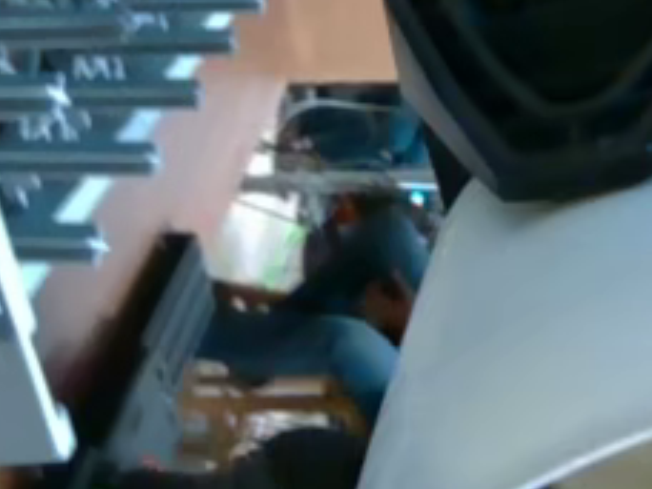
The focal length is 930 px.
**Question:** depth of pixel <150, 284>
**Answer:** 58.9 centimetres, roughly.

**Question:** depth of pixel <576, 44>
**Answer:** 12.8 centimetres, roughly.

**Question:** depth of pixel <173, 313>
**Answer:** 57.2 centimetres, roughly.

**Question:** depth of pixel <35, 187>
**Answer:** 39.2 centimetres, roughly.

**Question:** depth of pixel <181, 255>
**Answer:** 60.7 centimetres, roughly.

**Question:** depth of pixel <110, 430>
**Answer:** 47.8 centimetres, roughly.

